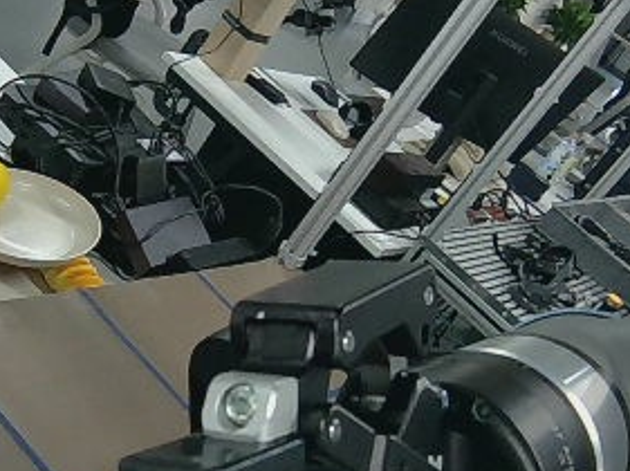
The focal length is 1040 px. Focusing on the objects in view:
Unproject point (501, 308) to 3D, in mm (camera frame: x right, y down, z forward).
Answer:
(356, 141, 2039)

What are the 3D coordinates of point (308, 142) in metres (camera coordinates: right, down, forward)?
(-0.017, -0.214, 2.425)

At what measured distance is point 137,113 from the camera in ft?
4.987

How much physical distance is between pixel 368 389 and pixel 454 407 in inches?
1.39

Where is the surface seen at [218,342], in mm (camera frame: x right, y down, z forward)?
(-31, 35, 335)

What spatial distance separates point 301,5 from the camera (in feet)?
9.139

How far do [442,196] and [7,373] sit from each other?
63.90 inches

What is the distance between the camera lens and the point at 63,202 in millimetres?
1319

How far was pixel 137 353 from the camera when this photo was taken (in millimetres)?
1127

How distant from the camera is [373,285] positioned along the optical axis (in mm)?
246

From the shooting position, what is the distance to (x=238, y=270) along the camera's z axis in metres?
1.456

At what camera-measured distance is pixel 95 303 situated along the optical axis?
1153mm

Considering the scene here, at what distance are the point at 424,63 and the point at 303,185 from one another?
76.7 centimetres

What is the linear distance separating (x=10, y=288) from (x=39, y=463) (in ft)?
1.178

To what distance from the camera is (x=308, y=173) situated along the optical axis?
2240 mm

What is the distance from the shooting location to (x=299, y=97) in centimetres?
268.7

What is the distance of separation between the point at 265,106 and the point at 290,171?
31.1 cm
